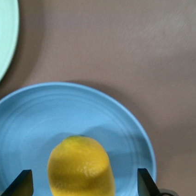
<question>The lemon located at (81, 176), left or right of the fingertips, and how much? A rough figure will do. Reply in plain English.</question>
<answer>Estimate: 2 mm to the left.</answer>
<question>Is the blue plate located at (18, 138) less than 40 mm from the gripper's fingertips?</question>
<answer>no</answer>
